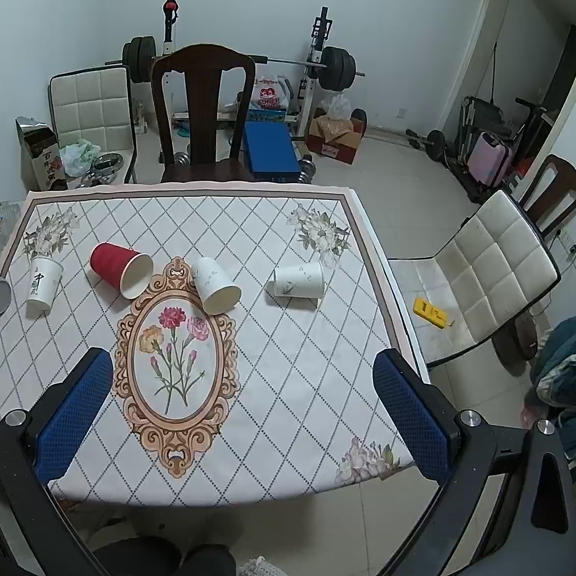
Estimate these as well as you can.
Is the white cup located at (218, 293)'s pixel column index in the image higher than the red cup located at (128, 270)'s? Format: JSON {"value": "yes"}
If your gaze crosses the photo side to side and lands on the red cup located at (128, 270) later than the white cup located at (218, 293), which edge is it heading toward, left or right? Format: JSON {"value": "left"}
